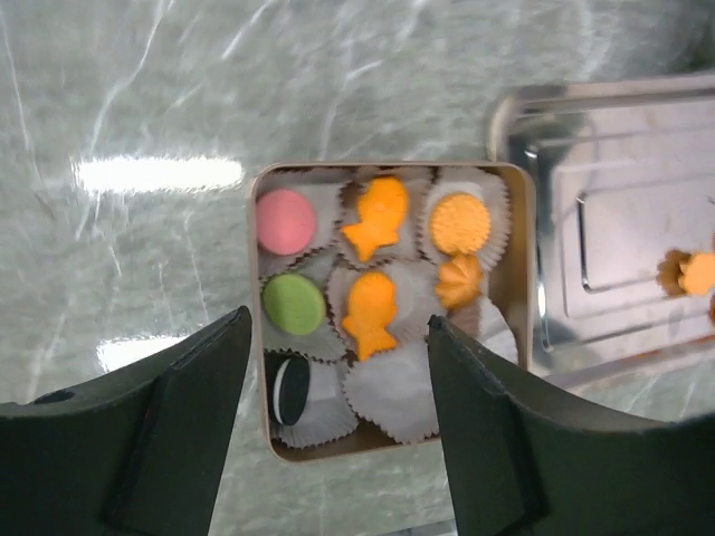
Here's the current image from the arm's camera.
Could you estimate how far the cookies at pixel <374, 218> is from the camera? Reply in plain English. Approximately 0.300 metres.
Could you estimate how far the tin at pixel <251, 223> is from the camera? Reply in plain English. Approximately 0.251 metres.
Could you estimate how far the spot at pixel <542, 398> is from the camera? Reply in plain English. Approximately 0.079 metres.
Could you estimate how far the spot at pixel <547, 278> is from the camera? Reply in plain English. Approximately 0.365 metres.
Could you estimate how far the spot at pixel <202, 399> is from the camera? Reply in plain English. Approximately 0.105 metres.
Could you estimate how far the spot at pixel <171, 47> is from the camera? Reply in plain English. Approximately 0.276 metres.
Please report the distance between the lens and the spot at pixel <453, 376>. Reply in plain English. The spot at pixel <453, 376> sits about 0.111 metres away.
